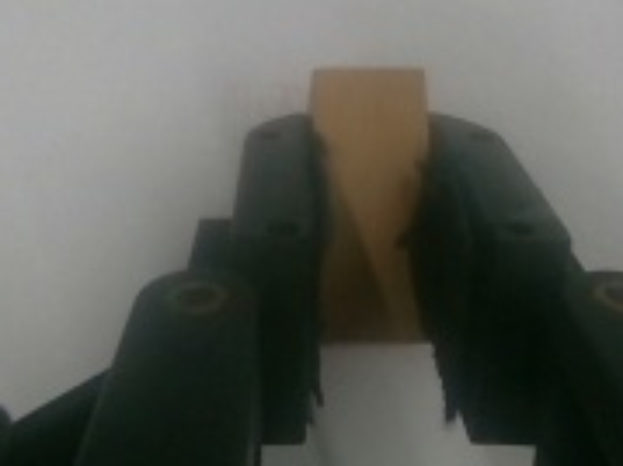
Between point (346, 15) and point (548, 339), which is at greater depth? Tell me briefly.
Of point (346, 15) and point (548, 339), the one sitting further away is point (346, 15).
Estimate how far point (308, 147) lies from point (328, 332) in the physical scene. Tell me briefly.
The direct distance between point (328, 332) and point (308, 147) works out to 23 millimeters.
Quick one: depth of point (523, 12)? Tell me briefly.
The distance from the camera to point (523, 12) is 127 millimeters.
